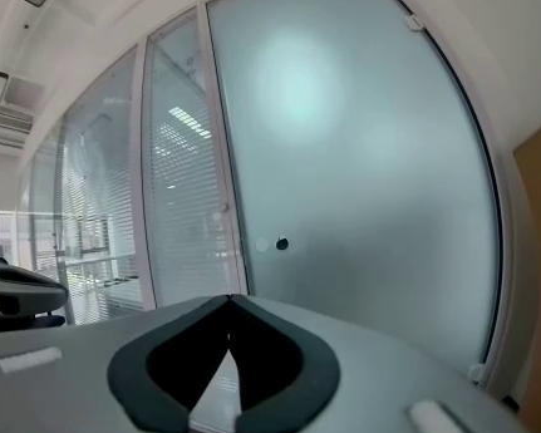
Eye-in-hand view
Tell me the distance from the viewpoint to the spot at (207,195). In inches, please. 24.3 inches
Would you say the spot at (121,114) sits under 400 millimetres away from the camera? nope
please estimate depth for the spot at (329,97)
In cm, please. 54.1 centimetres
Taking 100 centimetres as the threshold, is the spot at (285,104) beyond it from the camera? nope
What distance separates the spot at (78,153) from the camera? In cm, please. 81.3 centimetres
